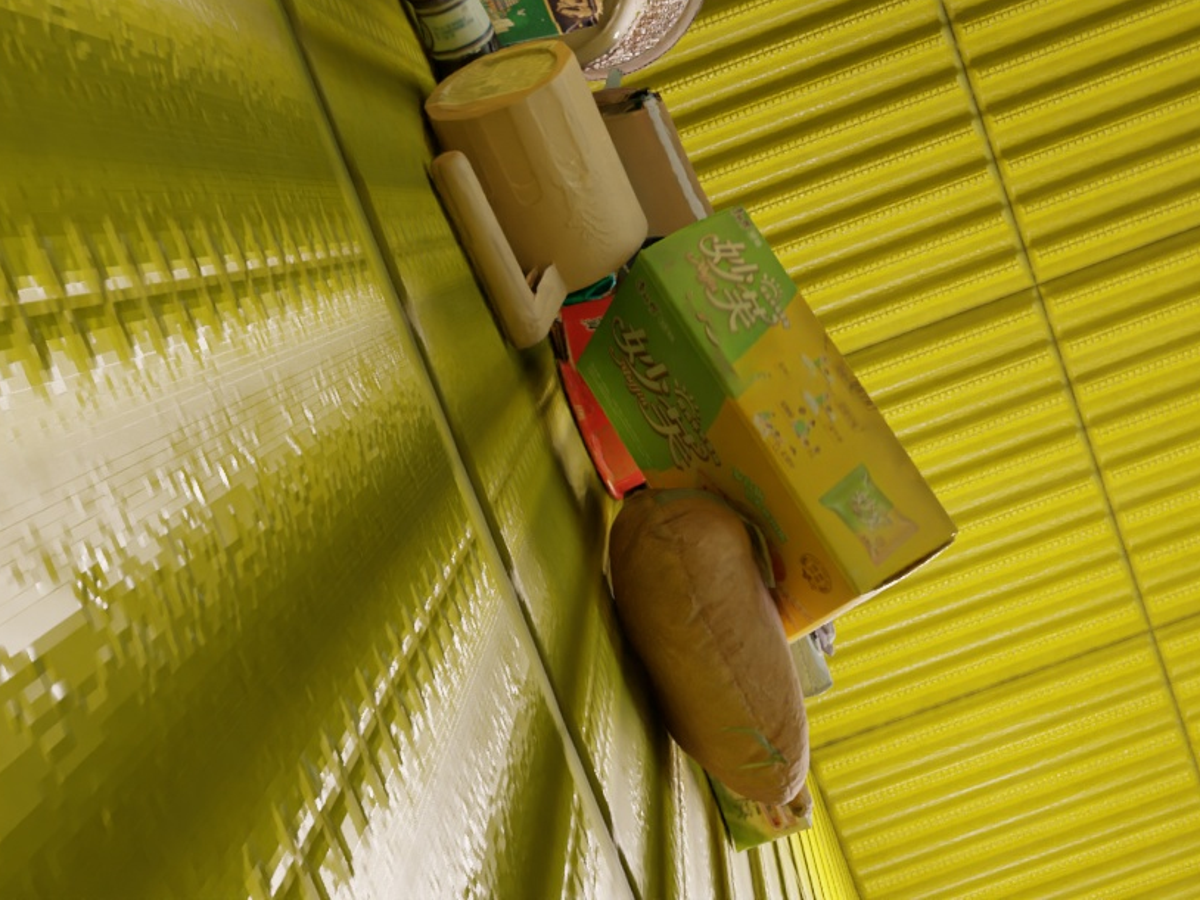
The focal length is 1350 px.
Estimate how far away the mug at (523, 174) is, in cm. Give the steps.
Edges: (479, 58), (585, 289)
Actual size ~ 12.6 cm
Apparent size = sqrt((585 - 479)**2 + (289 - 58)**2) = 254 px
Depth = focal length * actual size / apparent size = 1350 * 12.6 / 254 = 67.0 cm
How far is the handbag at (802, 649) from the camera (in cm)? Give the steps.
Edges: (678, 489), (830, 689)
Actual size ~ 19.0 cm
Apparent size = sqrt((830 - 678)**2 + (689 - 489)**2) = 251 px
Depth = focal length * actual size / apparent size = 1350 * 19.0 / 251 = 102.2 cm
